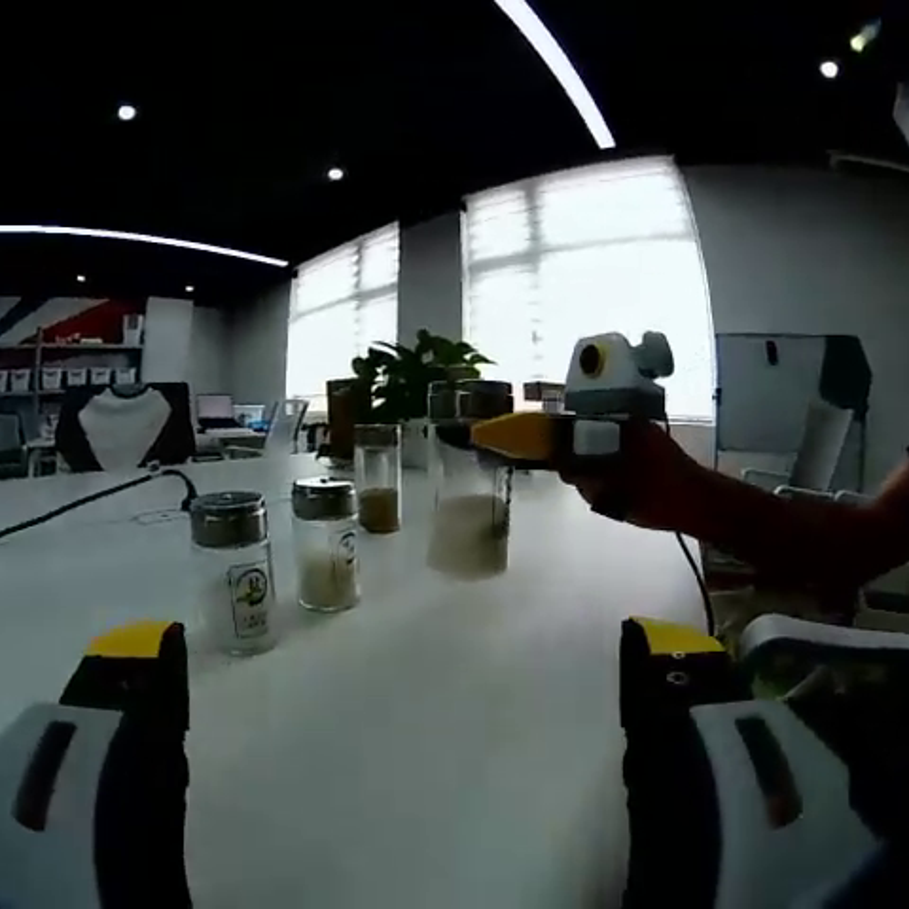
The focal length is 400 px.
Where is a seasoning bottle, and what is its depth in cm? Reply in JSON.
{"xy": [324, 502], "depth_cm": 24.9}
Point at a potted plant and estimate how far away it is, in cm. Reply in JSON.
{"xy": [396, 374], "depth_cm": 103.9}
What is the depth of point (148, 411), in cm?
101.7
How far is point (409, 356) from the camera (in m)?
1.024
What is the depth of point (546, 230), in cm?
229.4
